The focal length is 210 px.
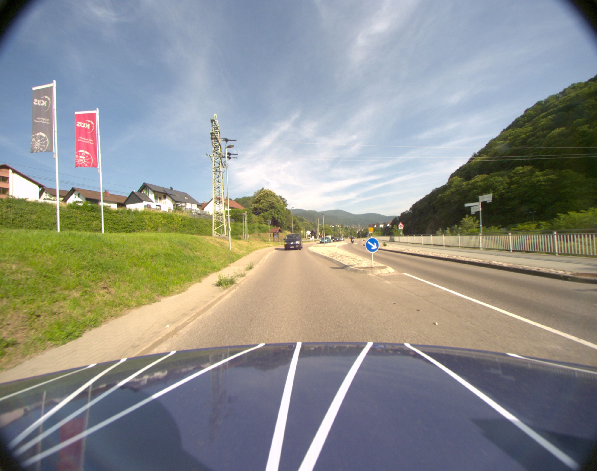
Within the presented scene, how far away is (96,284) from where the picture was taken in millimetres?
4760

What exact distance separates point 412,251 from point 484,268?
27.6 ft

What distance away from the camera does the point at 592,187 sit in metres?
77.7

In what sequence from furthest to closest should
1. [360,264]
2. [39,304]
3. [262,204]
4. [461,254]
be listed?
[262,204] > [461,254] > [360,264] > [39,304]

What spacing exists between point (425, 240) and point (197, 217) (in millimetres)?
45289

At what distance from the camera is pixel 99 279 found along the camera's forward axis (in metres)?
4.94

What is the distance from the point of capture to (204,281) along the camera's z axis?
26.0 ft

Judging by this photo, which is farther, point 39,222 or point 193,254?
point 39,222

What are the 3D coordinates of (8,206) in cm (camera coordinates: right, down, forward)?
(-3017, -322, 2173)

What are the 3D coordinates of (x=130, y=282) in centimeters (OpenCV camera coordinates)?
(-444, 116, 548)

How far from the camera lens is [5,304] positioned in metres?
3.35

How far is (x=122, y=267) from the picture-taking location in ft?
19.5

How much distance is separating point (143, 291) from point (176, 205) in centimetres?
5906

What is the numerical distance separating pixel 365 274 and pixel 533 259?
804 centimetres

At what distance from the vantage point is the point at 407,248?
813 inches

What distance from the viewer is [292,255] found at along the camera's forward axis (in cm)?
1830

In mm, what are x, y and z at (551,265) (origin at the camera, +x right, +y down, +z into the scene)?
(9590, 1042, 7975)

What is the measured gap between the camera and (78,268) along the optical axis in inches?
194

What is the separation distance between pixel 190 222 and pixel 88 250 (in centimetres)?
4006

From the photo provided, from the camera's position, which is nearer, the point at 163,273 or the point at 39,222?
the point at 163,273

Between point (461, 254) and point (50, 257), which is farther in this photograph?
point (461, 254)

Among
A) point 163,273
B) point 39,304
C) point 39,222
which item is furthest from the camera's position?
point 39,222

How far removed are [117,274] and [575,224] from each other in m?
68.0
